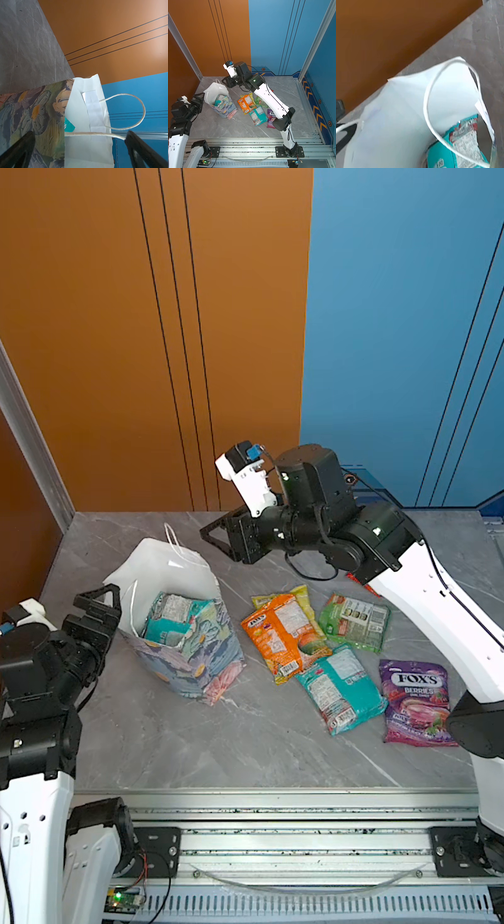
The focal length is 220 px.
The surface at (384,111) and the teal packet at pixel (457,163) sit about 15 centimetres from each other.
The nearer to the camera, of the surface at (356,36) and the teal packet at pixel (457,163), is the teal packet at pixel (457,163).
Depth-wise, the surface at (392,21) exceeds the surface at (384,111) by 26 centimetres.
